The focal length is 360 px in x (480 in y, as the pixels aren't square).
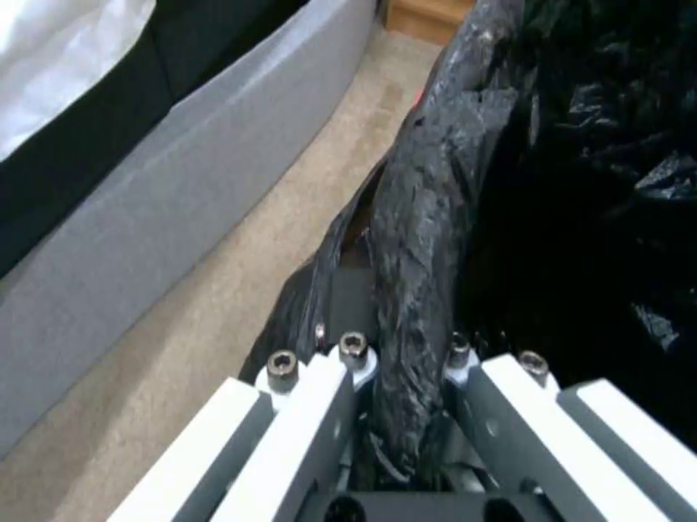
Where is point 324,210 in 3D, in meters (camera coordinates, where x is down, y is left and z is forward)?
(-0.068, 0.044, 0.650)

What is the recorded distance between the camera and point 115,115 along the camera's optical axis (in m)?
0.386

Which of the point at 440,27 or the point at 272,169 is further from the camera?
the point at 440,27

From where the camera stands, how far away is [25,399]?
1.352ft

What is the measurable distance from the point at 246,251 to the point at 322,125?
0.283 meters

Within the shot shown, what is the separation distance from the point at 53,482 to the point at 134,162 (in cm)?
30.2

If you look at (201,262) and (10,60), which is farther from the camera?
(201,262)

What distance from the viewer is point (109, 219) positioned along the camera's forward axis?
1.361 feet

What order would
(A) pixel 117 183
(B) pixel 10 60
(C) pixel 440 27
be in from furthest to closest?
(C) pixel 440 27, (A) pixel 117 183, (B) pixel 10 60

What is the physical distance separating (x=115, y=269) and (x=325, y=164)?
0.392m

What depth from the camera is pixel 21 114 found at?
10.42 inches

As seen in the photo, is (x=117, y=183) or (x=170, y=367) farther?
(x=170, y=367)

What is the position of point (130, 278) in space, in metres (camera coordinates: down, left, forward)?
(0.019, 0.295, 0.474)

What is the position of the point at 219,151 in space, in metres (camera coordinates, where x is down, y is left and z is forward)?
(-0.121, 0.190, 0.520)

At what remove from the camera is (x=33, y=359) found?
399 mm

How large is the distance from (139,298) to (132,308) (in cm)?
1.4

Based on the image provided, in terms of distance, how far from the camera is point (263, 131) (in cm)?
58.8

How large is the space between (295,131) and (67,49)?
0.416 metres

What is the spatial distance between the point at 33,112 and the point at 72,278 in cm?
18.2

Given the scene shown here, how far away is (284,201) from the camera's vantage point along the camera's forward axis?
25.78 inches

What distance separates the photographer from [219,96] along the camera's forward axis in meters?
0.502

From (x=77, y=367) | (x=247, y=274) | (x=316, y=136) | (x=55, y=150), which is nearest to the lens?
(x=55, y=150)

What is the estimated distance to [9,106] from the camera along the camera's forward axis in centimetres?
25.5
